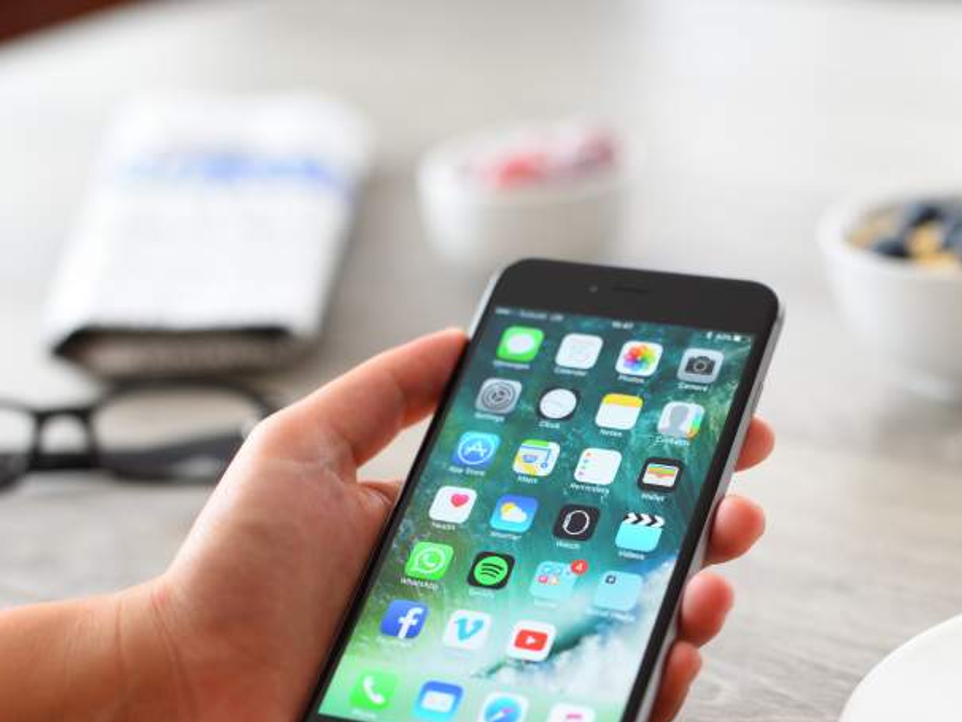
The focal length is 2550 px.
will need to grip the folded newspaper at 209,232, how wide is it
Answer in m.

0.12 meters

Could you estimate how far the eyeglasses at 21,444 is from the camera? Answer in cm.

91 centimeters

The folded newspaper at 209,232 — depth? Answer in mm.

1001 millimeters

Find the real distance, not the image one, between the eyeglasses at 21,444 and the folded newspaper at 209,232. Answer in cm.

14 centimeters

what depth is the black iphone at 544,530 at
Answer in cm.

67 centimeters

